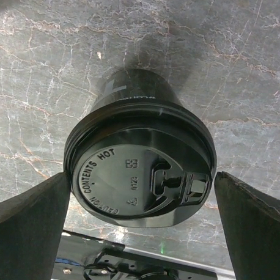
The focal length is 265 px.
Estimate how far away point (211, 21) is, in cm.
19.7
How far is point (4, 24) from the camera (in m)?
0.188
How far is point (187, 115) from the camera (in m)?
0.133
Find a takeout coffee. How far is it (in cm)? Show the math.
Position in the image: (140, 168)
Endpoints: (85, 116), (205, 199)
Size in pixels = sqrt((205 - 85)^2 + (199 - 116)^2) = 146 px
Real size ≈ 7.7 cm
Depth = focal length * real size / size in pixels = 265 * 7.7 / 146 = 14.0 cm
